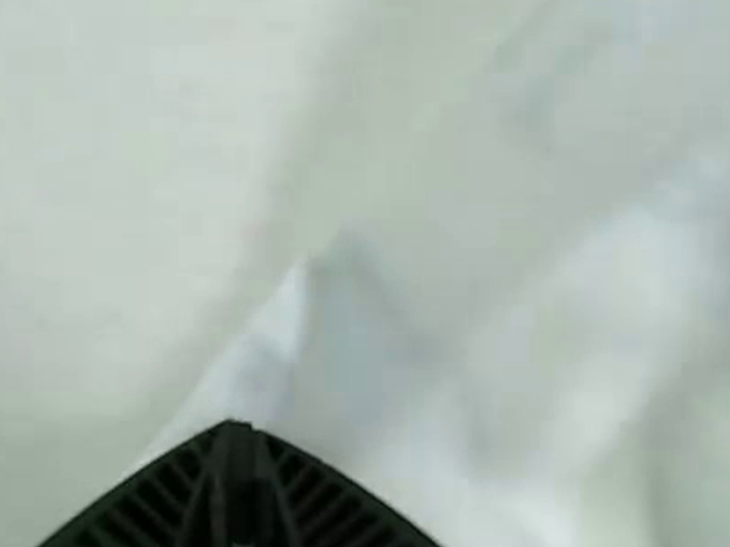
[INFO] sensor-to-point 223,230 distance: 12 cm
[INFO] distance camera to the white cloth shirt at 530,316: 13 cm
[INFO] distance camera to point 470,244: 12 cm
[INFO] camera-to-point 564,509 distance: 13 cm
[INFO] distance between the white cloth shirt at 530,316 and point 40,226: 8 cm
[INFO] point 618,434 depth value: 13 cm
[INFO] point 40,226 camera distance: 12 cm
[INFO] depth at point 624,91: 12 cm
